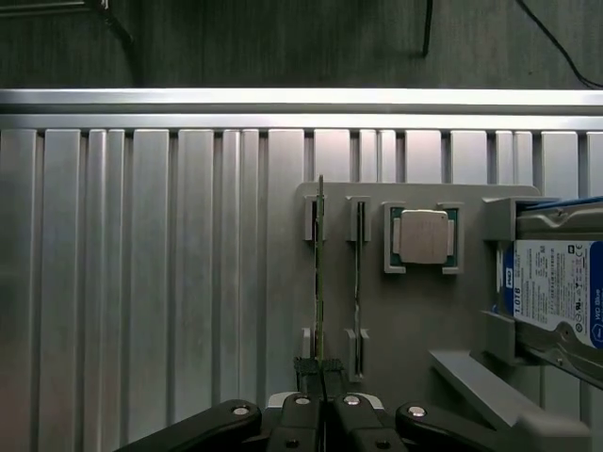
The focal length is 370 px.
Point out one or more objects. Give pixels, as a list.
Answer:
- ram [320,283]

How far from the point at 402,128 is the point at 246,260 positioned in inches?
7.03

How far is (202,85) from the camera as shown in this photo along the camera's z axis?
1.166 metres

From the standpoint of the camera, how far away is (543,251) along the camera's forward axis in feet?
0.807

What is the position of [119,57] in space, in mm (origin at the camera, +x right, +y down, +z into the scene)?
(-577, -549, 1168)

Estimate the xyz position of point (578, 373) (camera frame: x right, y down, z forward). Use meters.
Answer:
(0.162, 0.083, 0.214)

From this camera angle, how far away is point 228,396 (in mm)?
318

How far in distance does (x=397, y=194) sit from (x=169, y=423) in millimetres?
278

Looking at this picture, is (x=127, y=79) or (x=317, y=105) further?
(x=127, y=79)

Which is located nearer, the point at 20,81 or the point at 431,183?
the point at 431,183

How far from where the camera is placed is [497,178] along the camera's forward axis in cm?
32.1

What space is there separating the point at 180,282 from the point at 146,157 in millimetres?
114

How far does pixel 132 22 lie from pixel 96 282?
1.169 m

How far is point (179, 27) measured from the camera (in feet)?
3.858

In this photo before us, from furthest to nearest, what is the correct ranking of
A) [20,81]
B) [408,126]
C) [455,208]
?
[20,81], [408,126], [455,208]

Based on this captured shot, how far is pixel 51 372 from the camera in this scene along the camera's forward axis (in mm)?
321

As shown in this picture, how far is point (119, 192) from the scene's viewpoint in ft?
1.064

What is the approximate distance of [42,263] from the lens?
1.060ft
